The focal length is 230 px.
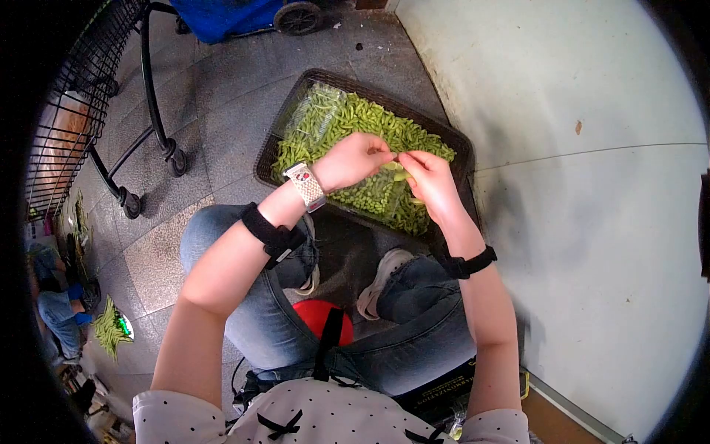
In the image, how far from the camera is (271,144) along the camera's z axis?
0.582 m

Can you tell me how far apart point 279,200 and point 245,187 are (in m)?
0.550

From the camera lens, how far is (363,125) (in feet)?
2.176

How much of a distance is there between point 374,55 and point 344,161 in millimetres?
771

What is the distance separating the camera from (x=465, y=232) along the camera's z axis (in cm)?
27.6

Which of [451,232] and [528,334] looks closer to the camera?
[451,232]

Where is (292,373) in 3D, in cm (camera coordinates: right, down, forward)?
(-15.4, 28.5, 35.7)

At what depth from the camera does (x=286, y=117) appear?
0.594 meters

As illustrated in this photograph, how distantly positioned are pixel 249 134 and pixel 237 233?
60.7cm

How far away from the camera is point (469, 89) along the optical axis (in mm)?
614

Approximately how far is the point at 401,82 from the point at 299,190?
75.6 cm

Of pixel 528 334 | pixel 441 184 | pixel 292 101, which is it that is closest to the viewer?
pixel 441 184

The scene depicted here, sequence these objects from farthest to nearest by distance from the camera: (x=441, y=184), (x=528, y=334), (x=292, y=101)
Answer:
(x=528, y=334)
(x=292, y=101)
(x=441, y=184)

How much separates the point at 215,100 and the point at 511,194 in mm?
1104

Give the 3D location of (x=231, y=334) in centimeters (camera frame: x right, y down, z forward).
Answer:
(-24.0, 18.4, 30.2)

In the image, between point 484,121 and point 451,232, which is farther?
point 484,121

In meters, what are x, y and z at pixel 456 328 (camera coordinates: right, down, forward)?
(0.147, 0.176, 0.347)

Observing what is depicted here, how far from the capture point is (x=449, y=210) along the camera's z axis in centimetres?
28.1

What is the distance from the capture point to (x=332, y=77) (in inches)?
23.50

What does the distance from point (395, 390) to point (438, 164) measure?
0.457 m

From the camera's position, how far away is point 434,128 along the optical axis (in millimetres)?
714

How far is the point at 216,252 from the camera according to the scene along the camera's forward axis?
20.0 centimetres

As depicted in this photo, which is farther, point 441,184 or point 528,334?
point 528,334
